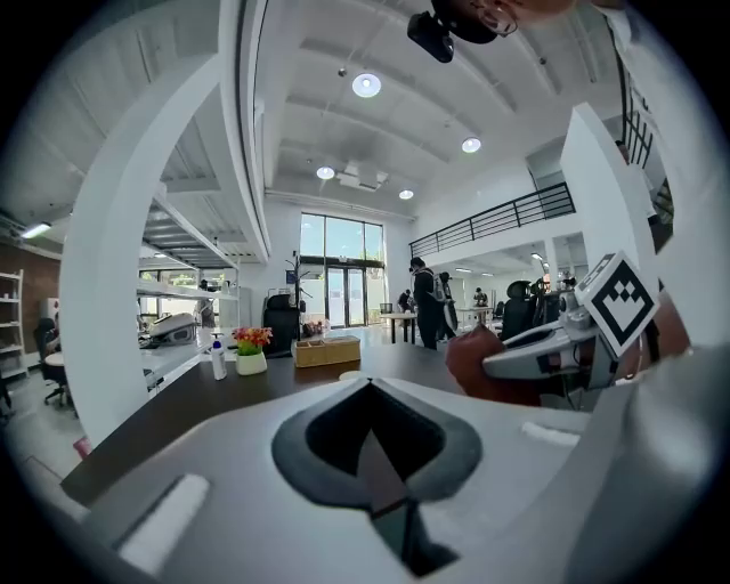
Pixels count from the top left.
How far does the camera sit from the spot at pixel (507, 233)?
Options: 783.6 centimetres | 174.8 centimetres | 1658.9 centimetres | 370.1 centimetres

370.1 centimetres

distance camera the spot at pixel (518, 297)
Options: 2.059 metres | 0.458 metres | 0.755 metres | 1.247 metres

1.247 metres

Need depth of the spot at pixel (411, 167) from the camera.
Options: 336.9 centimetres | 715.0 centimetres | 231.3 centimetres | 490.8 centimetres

490.8 centimetres

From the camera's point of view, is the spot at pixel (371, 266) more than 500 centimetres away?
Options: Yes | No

Yes

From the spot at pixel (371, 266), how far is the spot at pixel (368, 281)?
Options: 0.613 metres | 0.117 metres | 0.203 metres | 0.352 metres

0.613 metres

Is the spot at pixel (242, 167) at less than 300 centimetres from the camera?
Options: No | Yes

Yes

